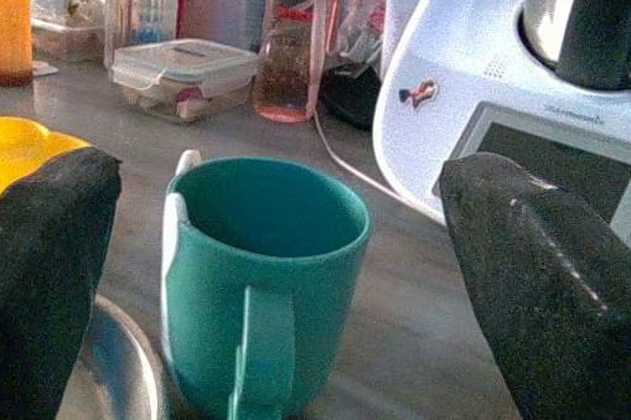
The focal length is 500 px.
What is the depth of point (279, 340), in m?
0.155
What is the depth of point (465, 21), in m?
0.412
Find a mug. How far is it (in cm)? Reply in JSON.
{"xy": [264, 274], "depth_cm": 16.2}
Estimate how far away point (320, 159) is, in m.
0.475
